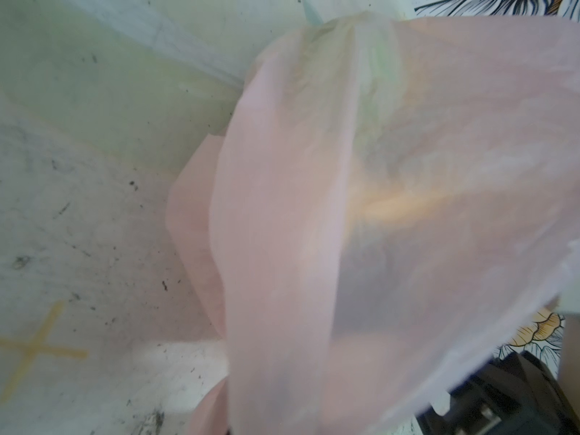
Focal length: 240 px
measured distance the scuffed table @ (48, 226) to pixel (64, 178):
0.7 inches.
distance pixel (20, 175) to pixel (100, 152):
1.0 inches.
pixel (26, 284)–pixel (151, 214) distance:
1.9 inches.
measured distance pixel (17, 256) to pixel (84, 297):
1.0 inches.
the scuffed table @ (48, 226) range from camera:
3.4 inches.
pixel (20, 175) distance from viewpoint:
3.2 inches.
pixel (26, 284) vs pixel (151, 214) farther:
Pixel (151, 214).
